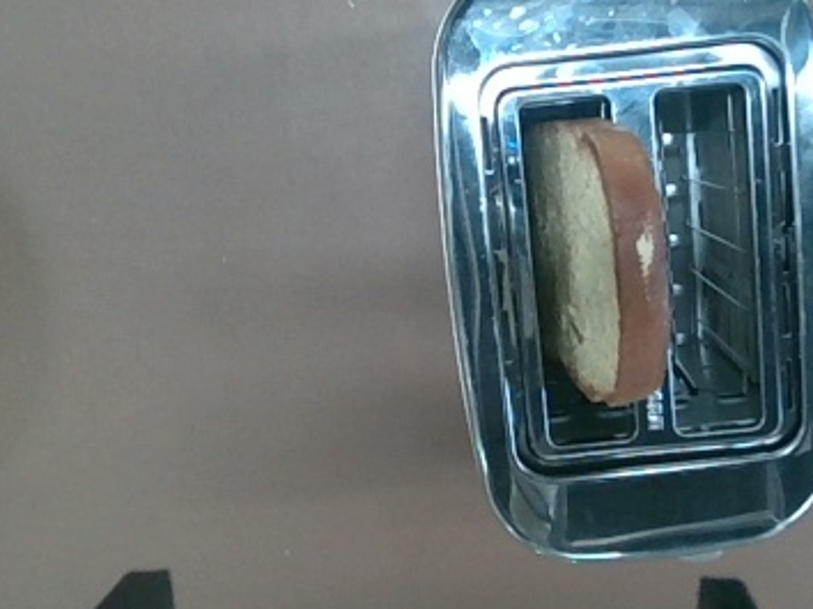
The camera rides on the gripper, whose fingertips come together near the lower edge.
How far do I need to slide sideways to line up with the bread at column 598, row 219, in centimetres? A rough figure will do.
right by 5
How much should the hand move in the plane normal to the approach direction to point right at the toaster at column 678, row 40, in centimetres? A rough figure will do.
right by 8, up by 13
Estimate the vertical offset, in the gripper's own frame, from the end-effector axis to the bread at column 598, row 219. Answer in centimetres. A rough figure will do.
up by 6
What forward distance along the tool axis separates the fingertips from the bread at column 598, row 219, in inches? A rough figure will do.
6
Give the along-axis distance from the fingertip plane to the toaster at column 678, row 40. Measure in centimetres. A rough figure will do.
19
